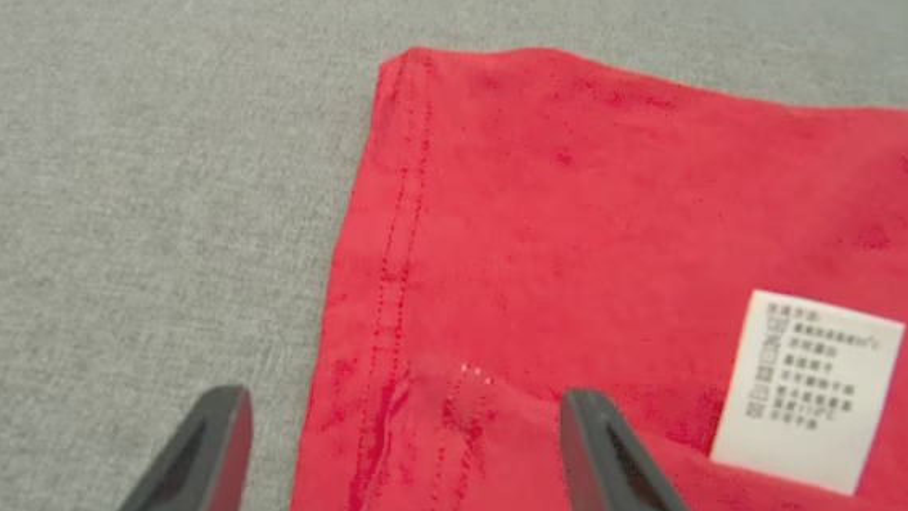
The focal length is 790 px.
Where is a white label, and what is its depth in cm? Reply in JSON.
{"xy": [813, 362], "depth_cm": 13.9}
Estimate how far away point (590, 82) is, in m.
0.232
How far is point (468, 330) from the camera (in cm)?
17.1
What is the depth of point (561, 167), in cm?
21.2
